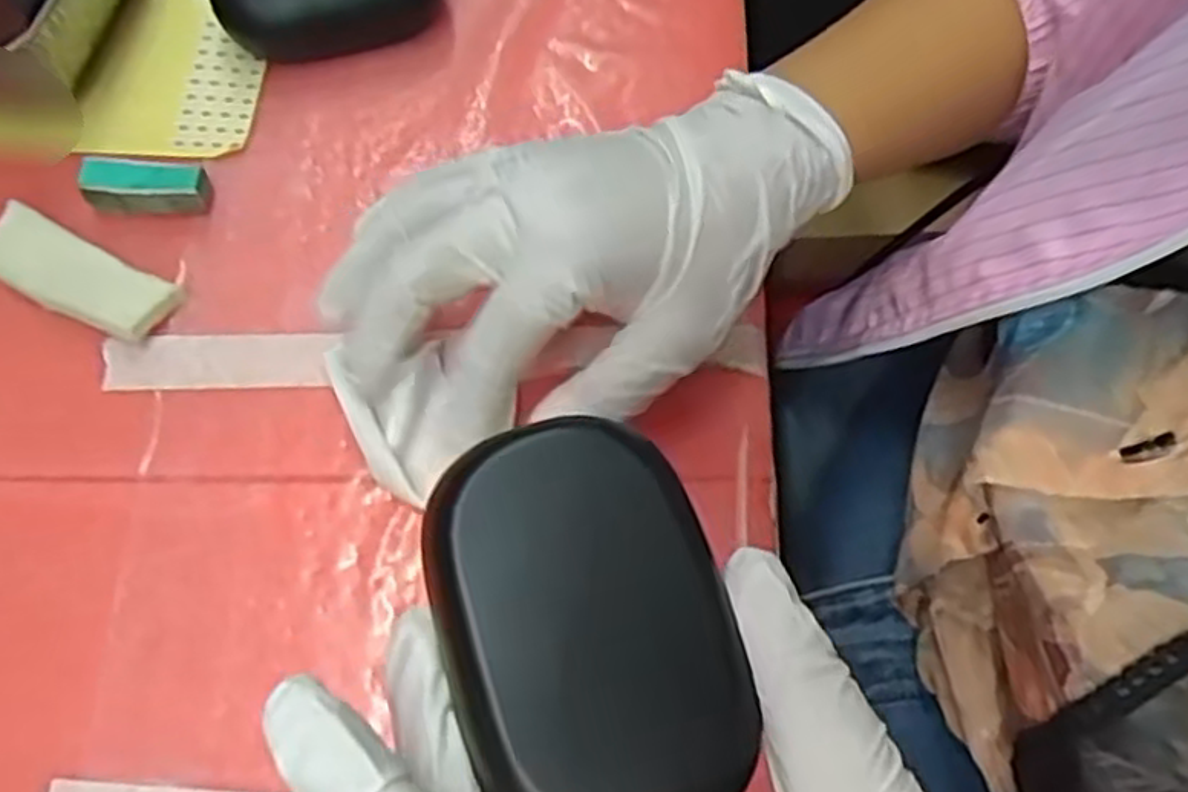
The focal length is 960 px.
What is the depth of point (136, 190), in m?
0.330
